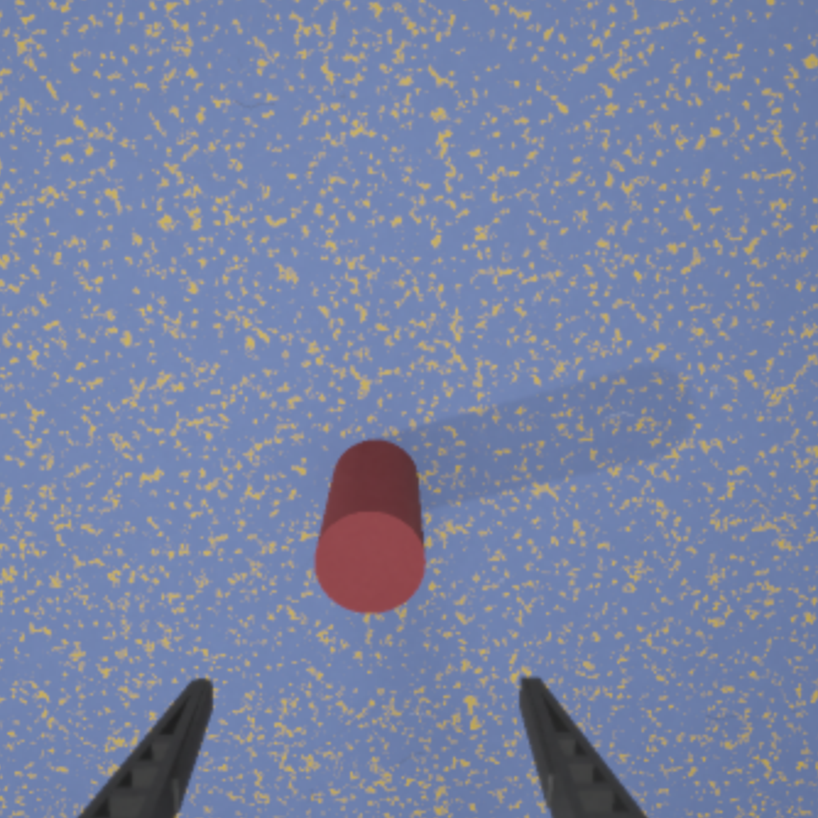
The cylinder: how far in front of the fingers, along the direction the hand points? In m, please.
0.077
